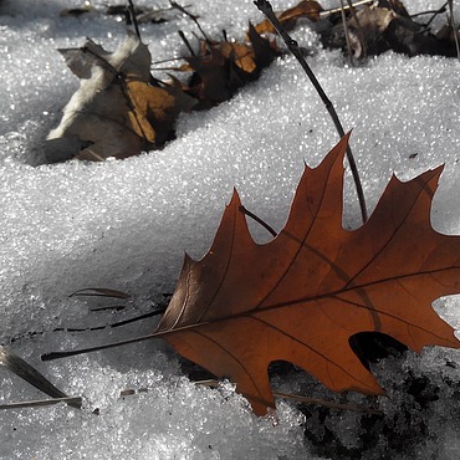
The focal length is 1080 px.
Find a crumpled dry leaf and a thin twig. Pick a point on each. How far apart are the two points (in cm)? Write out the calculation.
Crumpled dry leaf: at (116, 105), depth ≈ 50.2 cm
Thin twig: at (318, 88), depth ≈ 36.6 cm
Offset across the image ≈ 9.3 cm
Depth offset = 50.2 - 36.6 = 13.6 cm
Straight-line distance = sqrt(offset across the image^2 + depth offset^2) = sqrt(9.3^2 + 13.6^2) = 16.5 cm
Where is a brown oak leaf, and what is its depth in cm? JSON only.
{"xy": [331, 285], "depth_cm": 35.7}
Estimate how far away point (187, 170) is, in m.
0.436
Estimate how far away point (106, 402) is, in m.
0.353
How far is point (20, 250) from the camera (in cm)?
39.8
